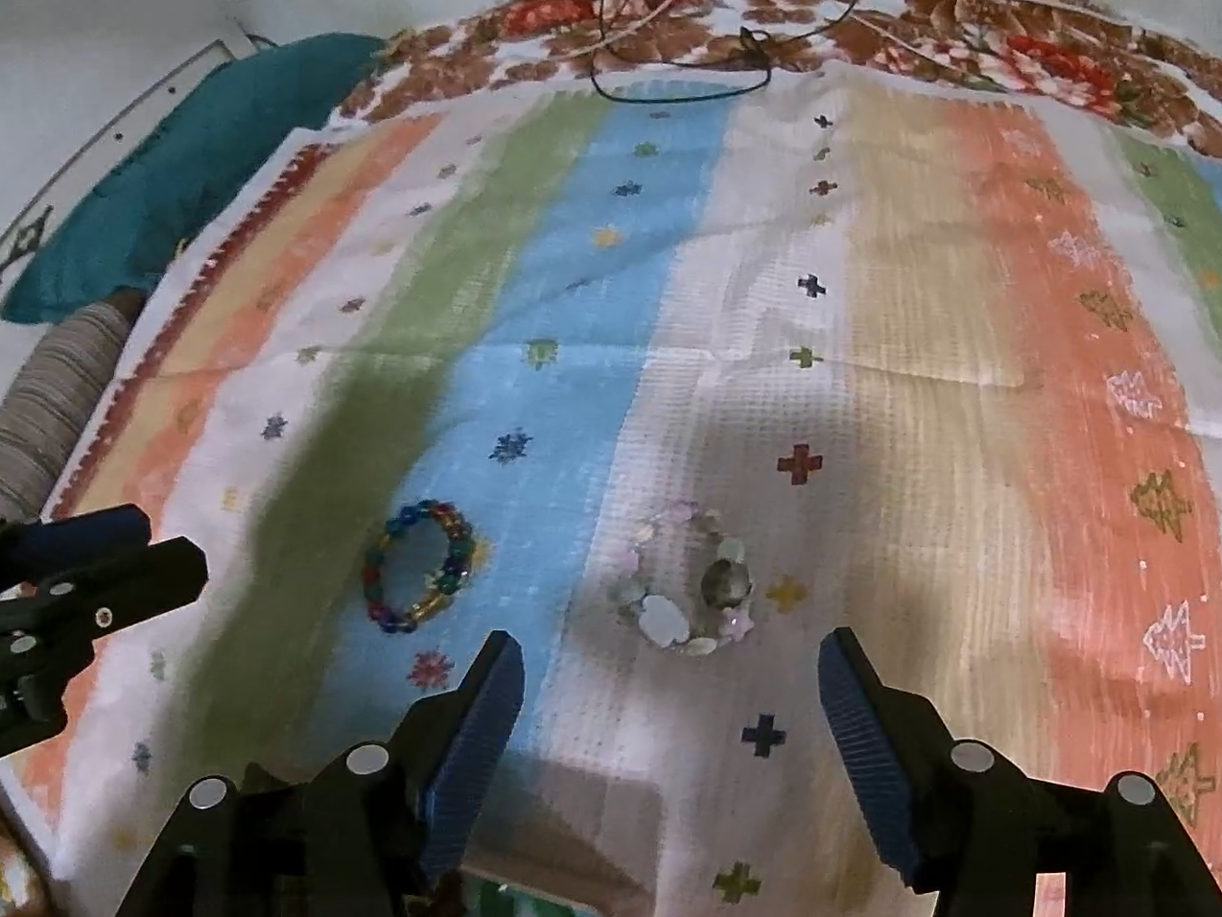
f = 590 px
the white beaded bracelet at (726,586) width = 5.3 centimeters
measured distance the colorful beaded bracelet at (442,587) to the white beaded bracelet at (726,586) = 12.8 centimeters
